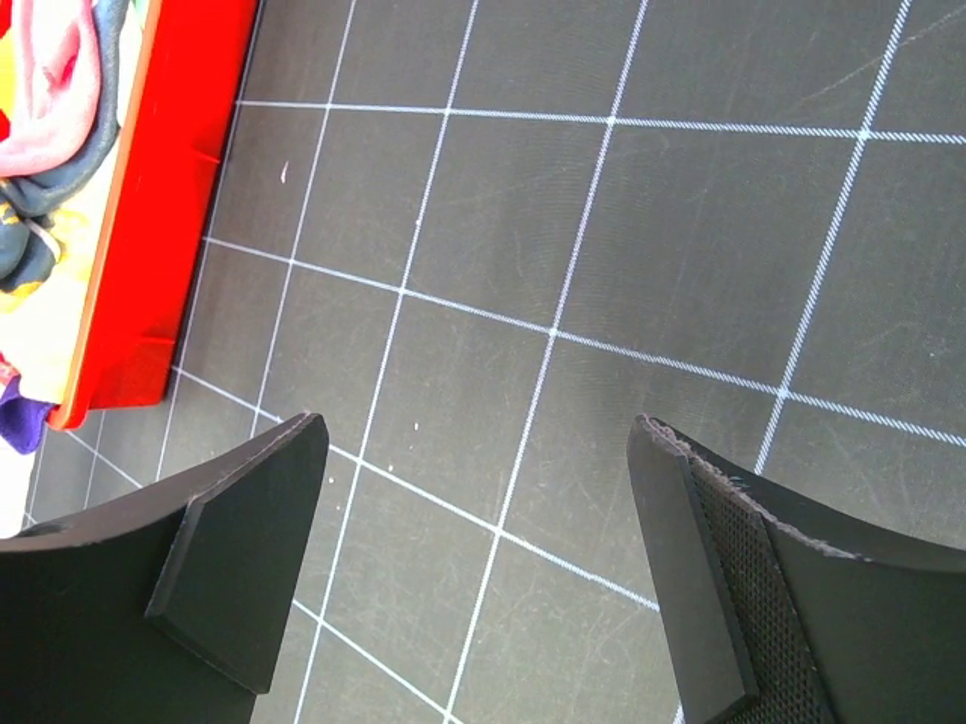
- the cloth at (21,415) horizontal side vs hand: left
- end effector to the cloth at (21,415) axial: 0.16 m
